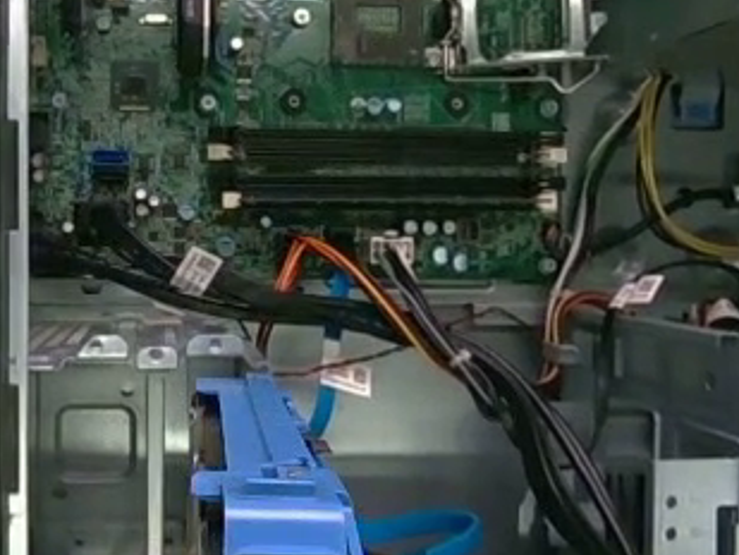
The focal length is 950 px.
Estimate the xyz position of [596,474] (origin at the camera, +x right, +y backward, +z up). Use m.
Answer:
(0.083, -0.373, -0.073)

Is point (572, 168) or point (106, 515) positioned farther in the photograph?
point (572, 168)

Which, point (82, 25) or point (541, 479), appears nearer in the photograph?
point (541, 479)

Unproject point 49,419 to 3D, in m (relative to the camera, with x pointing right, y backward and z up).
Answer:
(-0.146, -0.421, -0.066)

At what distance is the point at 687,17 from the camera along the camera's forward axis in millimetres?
367

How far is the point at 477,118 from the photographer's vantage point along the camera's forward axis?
446 millimetres

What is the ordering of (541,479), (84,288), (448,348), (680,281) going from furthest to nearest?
1. (680,281)
2. (84,288)
3. (448,348)
4. (541,479)

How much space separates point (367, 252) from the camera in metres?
0.418

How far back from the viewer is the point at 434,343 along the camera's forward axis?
0.387 meters

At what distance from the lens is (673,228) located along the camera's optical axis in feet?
1.419

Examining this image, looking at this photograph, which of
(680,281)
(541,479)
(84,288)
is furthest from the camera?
(680,281)

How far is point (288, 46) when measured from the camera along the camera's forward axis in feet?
1.396

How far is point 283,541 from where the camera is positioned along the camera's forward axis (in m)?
0.135

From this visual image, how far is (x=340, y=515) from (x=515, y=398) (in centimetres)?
25.1

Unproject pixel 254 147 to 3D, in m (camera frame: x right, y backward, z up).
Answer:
(-0.051, -0.416, 0.058)

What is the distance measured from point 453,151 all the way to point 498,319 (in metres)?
0.081

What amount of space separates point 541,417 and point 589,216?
11.3 cm

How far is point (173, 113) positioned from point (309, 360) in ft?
0.415

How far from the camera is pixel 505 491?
47.5 cm

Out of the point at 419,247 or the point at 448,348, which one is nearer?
the point at 448,348

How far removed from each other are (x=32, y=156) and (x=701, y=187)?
0.314m

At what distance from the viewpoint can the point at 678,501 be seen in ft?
1.029

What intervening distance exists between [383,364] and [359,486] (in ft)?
0.194
